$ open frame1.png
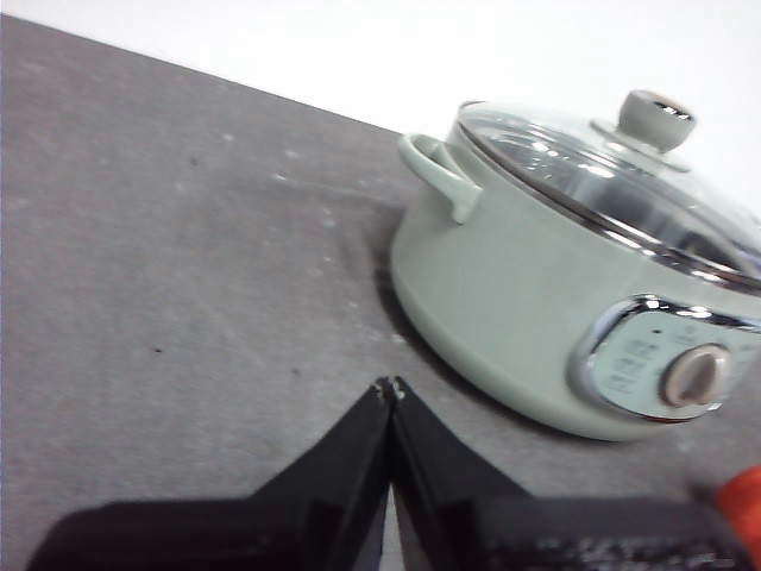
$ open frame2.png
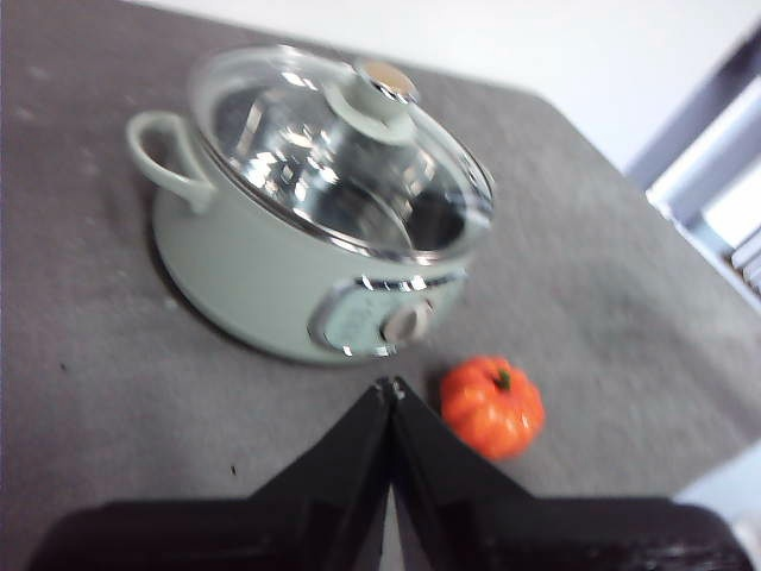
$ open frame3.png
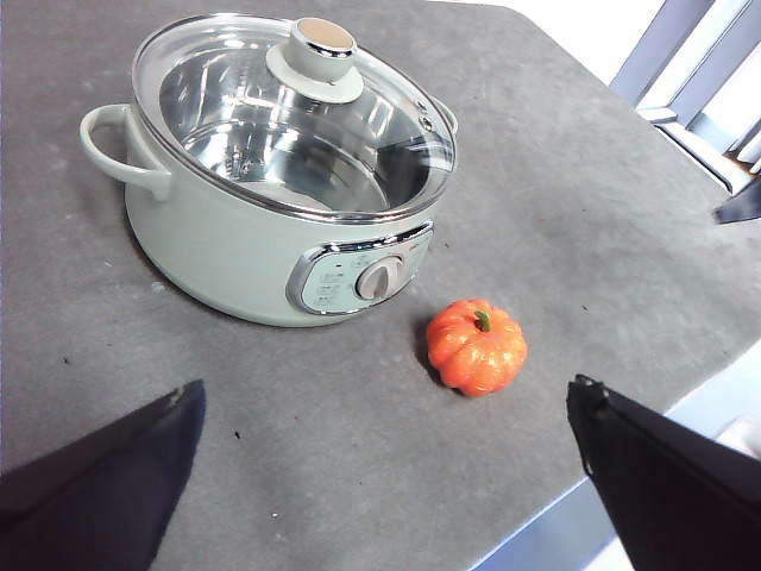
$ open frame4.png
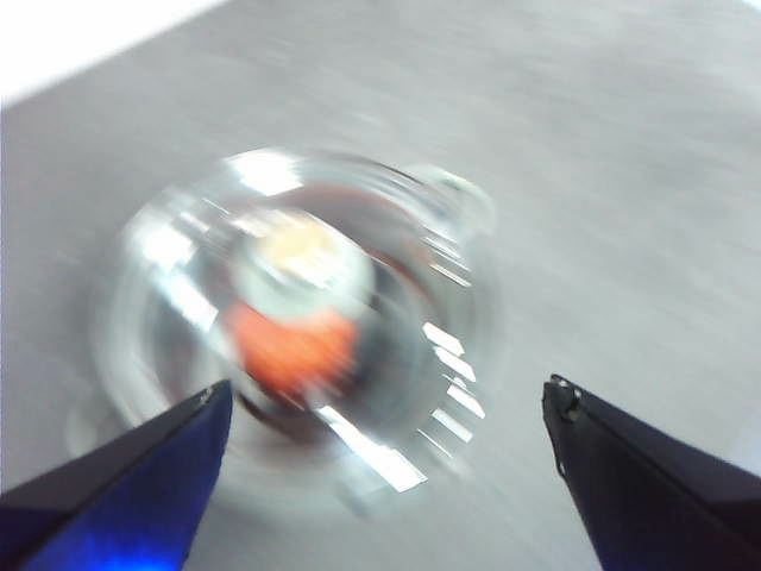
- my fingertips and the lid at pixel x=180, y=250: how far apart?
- about 28.6 centimeters
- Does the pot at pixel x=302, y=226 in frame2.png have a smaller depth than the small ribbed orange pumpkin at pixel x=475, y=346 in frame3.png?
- yes
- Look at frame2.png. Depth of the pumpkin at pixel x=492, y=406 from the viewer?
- about 40.8 centimeters
